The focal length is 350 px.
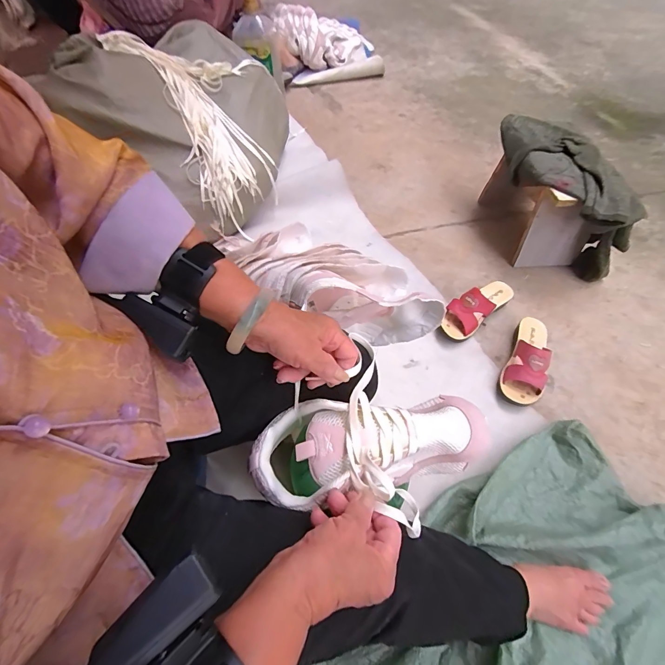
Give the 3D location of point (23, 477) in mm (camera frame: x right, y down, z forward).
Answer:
(-149, 70, 170)

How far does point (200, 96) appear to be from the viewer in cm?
92.1

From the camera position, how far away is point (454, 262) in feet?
3.175

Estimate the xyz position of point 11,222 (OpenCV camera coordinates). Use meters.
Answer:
(-0.171, -0.058, 0.188)

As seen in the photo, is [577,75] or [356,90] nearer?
[356,90]

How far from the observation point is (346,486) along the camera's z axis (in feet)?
1.061

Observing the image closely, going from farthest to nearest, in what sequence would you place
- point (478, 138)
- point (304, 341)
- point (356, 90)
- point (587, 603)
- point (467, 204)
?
point (356, 90) > point (478, 138) > point (467, 204) > point (587, 603) > point (304, 341)

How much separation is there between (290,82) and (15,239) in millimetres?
1666

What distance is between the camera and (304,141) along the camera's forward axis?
4.319 feet

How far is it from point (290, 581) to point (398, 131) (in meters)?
1.520

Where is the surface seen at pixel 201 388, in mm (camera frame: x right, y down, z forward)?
(-127, 54, 342)

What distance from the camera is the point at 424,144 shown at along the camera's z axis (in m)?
1.346

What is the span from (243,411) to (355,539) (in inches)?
7.40

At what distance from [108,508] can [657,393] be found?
983 millimetres

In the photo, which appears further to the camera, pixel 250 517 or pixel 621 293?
pixel 621 293

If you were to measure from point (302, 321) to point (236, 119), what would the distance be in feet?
2.915

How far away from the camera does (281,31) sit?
4.907 feet

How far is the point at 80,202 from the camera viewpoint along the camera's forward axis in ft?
0.843

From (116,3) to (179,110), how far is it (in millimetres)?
535

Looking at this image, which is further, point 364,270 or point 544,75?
point 544,75

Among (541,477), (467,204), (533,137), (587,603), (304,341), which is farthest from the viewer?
(467,204)

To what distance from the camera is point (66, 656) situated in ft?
0.718

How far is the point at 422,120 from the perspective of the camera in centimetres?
142.2
